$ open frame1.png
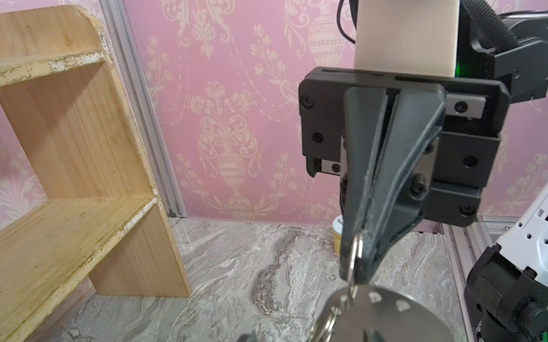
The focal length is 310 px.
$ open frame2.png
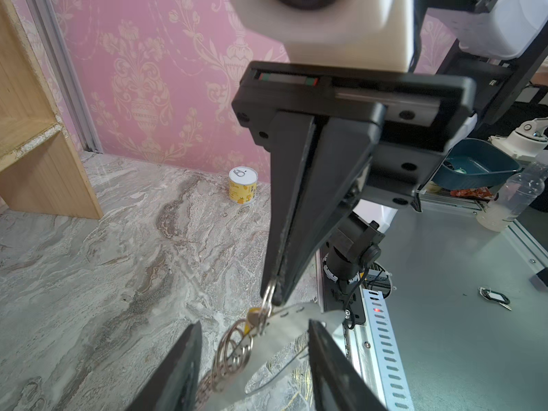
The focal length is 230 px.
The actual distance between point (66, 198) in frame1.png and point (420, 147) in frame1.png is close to 24.1 in.
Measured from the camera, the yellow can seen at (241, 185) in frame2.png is 22.4 in away.
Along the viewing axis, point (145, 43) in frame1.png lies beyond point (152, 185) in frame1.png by 9.4 in.
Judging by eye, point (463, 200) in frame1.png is 5.9 in from the camera.
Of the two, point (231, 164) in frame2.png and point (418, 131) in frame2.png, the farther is point (231, 164) in frame2.png.
